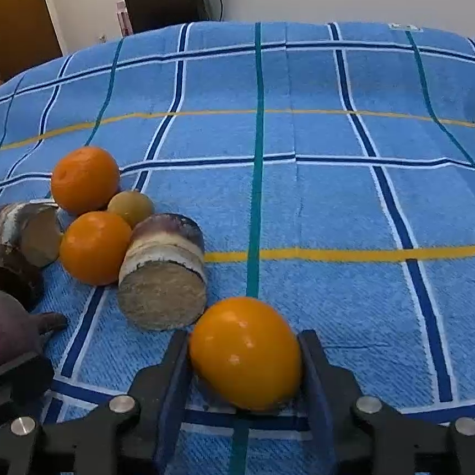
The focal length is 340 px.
With the camera held level facing south, which way from centre lies the yellow-green fruit located at [132, 205], west or east?
east

A graduated filter darkens the photo progressively toward its top edge. Which of the orange located at [242, 344] or the yellow-green fruit located at [132, 205] gets darkened more?
the yellow-green fruit

